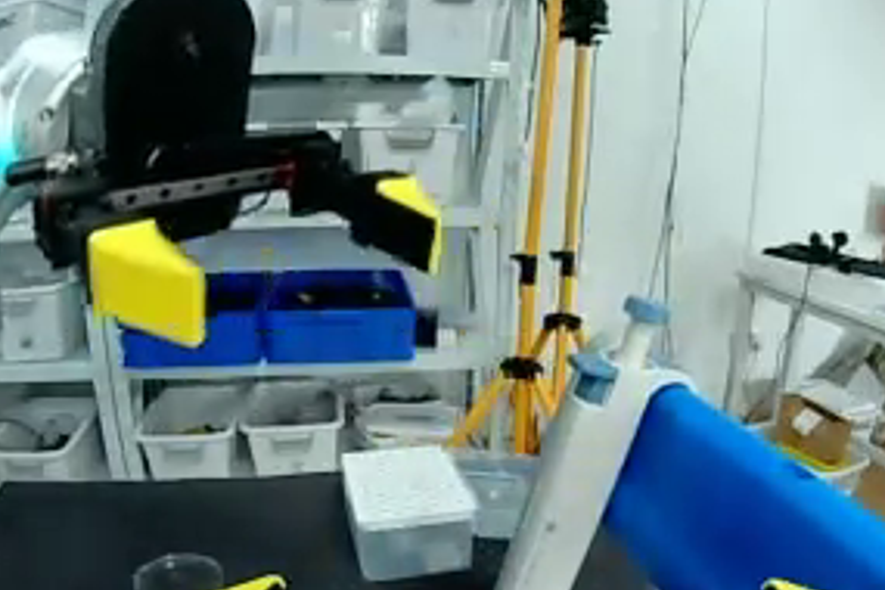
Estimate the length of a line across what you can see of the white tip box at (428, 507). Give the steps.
True span ≈ 11.0 cm
Endpoints: (350, 519), (476, 501)
Span in the image = √((476 - 350)² + (519 - 501)²) = 127 px
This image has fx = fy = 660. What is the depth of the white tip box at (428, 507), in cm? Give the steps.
Depth = focal length × true span / span in the image = 660 × 11.0 / 127 = 57.2 cm
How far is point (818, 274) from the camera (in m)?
2.069
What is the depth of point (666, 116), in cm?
246.6
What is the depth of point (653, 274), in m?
2.654
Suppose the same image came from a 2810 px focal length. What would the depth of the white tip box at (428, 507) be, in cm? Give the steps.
Depth = focal length × true span / span in the image = 2810 × 11.0 / 127 = 243.4 cm
